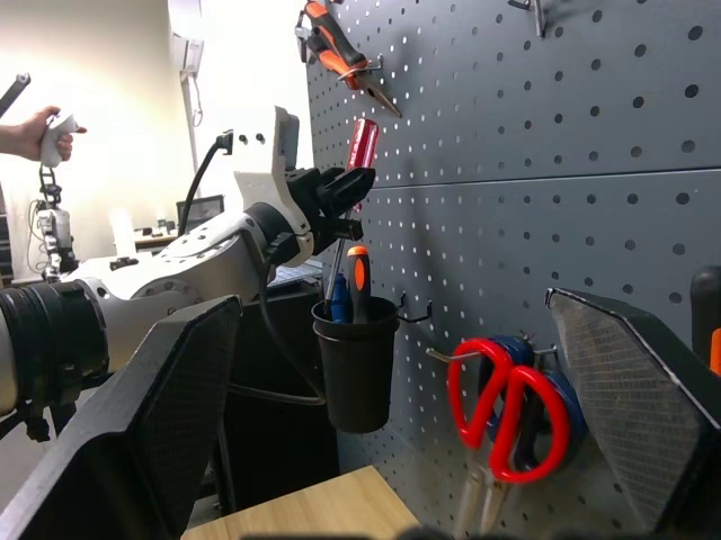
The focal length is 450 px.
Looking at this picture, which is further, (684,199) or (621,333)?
(684,199)

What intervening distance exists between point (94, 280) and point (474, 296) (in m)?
0.259

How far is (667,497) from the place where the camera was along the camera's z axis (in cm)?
6.6

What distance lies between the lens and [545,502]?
0.308 metres

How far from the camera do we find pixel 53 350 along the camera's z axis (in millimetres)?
219

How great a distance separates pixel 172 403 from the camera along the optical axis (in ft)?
0.230

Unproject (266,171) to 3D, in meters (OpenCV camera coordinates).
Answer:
(-0.060, -0.067, 0.302)

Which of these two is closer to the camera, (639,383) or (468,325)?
(639,383)

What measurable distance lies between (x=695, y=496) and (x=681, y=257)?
0.177 meters

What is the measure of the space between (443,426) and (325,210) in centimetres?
23.4

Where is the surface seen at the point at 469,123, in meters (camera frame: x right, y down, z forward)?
(0.082, -0.106, 0.318)

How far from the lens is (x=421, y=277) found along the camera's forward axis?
0.414 meters

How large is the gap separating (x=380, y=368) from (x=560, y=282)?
191mm

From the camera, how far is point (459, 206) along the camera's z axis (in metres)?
0.345

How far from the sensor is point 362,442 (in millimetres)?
632

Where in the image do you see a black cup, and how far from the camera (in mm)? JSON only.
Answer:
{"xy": [355, 367], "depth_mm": 401}

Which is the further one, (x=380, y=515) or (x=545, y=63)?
(x=380, y=515)

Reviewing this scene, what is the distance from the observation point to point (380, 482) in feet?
1.896
